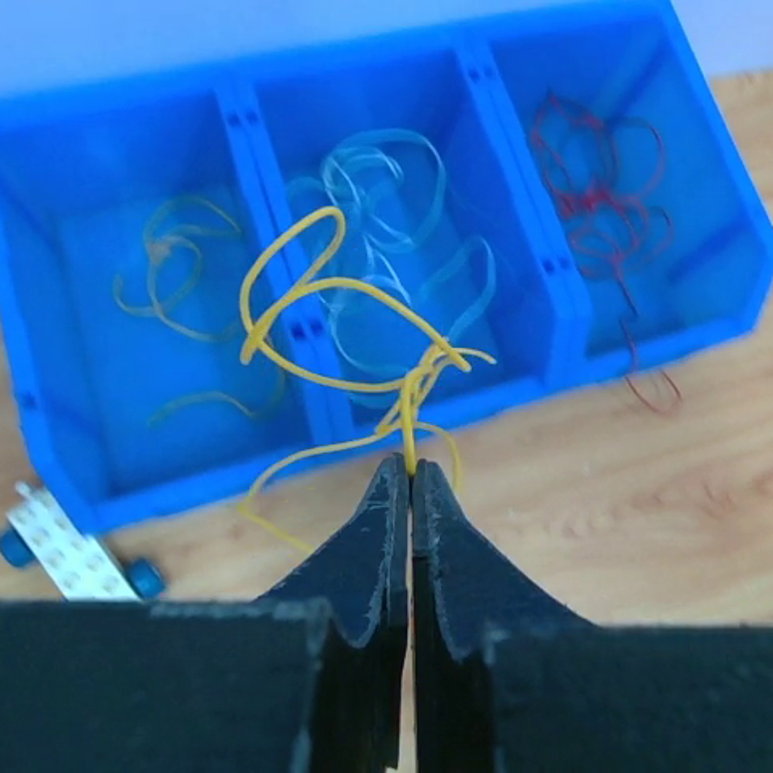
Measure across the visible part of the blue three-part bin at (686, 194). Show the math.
Actual size ≈ 45.5 cm
Edge pixels: (2, 330), (726, 127)
Apparent size = √((726 − 2)² + (330 − 127)²) = 752 px
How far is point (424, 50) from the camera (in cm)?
43.9
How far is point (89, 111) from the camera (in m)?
0.400
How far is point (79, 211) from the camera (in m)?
0.483
